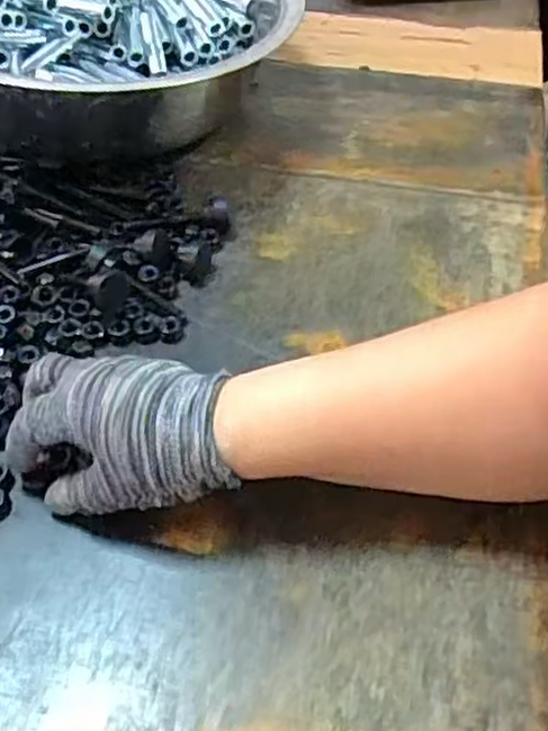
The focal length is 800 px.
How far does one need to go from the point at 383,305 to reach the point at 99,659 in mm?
291

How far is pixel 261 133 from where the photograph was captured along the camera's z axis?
0.672 meters

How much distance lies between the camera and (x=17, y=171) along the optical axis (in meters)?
0.583

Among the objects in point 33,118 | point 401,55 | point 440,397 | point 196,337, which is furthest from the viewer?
point 401,55

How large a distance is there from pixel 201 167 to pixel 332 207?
11.5cm

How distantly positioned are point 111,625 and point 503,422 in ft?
0.711

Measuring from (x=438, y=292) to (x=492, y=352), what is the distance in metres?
0.186

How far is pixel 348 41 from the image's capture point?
0.787 meters

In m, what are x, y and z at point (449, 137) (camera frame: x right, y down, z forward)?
(0.150, -0.195, 0.680)

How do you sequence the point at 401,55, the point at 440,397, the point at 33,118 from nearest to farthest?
the point at 440,397 → the point at 33,118 → the point at 401,55

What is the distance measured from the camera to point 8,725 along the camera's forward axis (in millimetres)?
371

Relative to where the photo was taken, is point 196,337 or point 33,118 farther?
point 33,118

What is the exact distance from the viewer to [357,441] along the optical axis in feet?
1.273

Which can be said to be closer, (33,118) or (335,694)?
(335,694)

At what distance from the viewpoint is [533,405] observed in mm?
370

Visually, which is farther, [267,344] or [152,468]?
[267,344]

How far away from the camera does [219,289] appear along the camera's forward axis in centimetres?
55.8

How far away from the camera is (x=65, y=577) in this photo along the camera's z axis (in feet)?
1.373

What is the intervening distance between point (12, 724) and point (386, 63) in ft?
2.101

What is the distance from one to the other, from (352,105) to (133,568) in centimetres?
47.1

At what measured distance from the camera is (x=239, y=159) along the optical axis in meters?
0.651

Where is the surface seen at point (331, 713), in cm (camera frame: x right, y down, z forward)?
(2.6, 16.3, 38.4)

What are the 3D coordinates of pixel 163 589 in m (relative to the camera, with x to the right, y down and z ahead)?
(-0.057, 0.116, 0.415)
